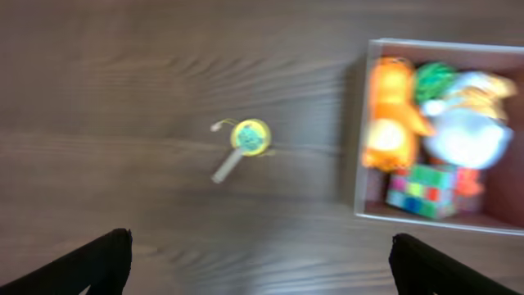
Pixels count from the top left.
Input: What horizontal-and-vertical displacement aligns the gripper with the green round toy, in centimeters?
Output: right 21.4 / up 1.2
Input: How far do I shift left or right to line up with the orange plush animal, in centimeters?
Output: right 15.4
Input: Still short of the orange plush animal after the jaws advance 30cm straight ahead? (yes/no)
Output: No
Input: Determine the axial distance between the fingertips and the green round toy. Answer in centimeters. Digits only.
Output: 26.4
